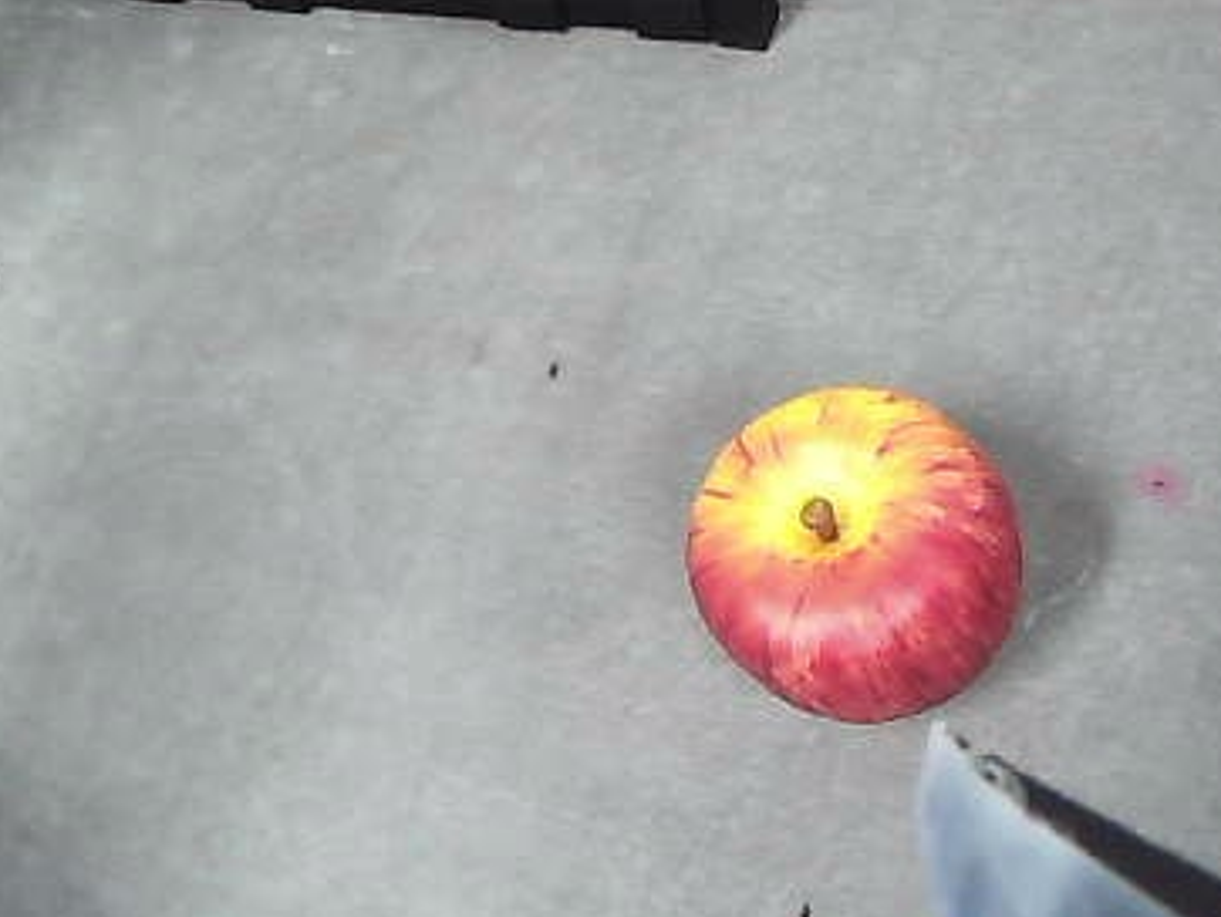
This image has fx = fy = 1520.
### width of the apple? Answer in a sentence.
I'd say 7.2 centimeters.

